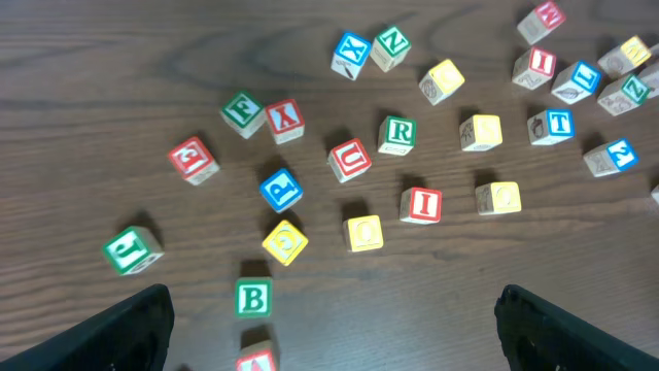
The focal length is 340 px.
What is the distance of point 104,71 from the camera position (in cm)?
33.5

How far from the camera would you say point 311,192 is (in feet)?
1.112

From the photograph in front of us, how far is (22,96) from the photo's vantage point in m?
0.321

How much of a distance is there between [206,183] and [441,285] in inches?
10.06

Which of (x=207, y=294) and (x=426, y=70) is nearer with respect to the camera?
(x=207, y=294)

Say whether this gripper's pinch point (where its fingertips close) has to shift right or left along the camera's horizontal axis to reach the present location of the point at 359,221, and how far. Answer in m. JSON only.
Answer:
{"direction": "right", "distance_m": 0.027}

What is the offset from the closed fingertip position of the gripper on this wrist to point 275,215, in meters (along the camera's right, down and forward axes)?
(-0.054, -0.004, 0.235)

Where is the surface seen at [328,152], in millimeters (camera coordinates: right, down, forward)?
(-3, -35, 349)

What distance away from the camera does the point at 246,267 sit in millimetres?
318

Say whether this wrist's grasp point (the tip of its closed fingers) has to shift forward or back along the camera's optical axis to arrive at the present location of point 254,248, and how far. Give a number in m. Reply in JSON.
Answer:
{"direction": "forward", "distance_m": 0.227}

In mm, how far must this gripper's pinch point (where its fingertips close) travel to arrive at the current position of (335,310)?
242

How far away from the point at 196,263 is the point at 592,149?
1.494 ft

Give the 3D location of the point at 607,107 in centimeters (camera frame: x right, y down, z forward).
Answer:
(33.1, -9.4, 39.8)

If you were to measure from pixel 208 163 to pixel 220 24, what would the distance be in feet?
0.545

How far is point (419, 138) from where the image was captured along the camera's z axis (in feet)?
1.195

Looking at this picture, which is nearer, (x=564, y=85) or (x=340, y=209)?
(x=340, y=209)

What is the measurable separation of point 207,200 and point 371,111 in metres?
0.192

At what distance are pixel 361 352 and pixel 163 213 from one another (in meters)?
0.231

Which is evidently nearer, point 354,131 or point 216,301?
point 216,301

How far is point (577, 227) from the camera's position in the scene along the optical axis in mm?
369

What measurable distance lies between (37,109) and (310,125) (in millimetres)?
264

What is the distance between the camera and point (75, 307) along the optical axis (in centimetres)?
29.3

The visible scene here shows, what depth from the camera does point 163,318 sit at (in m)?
0.093

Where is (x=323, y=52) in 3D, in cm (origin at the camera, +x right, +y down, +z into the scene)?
(-0.9, -14.8, 36.9)

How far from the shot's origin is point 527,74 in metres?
0.372
